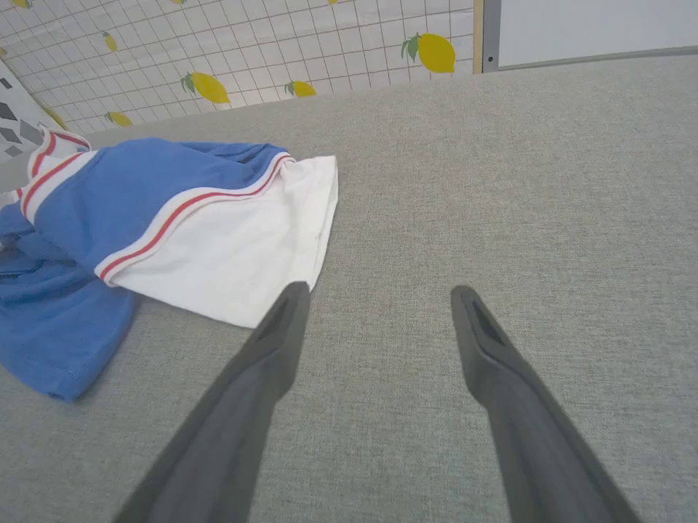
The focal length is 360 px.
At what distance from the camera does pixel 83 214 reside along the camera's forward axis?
24.1 cm

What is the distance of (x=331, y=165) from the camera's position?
268mm

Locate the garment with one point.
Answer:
[142, 219]

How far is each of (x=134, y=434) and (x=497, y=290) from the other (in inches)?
8.41

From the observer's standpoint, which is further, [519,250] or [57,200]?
[57,200]

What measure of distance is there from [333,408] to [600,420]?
12.1 cm

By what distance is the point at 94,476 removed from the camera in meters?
0.191

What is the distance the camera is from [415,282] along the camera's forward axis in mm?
208

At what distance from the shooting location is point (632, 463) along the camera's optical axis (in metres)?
0.137

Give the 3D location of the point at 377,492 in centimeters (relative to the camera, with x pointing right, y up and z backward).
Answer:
(1.3, -10.1, -15.6)

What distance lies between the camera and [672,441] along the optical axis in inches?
5.40

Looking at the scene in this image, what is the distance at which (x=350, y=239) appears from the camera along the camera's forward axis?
0.237 m

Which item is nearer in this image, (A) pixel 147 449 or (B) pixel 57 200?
(A) pixel 147 449

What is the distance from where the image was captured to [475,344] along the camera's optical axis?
0.085 meters

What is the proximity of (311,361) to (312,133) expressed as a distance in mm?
214

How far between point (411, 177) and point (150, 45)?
0.882m

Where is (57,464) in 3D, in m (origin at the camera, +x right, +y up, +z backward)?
(-0.162, -0.113, -0.199)

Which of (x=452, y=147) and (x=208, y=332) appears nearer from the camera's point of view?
(x=208, y=332)
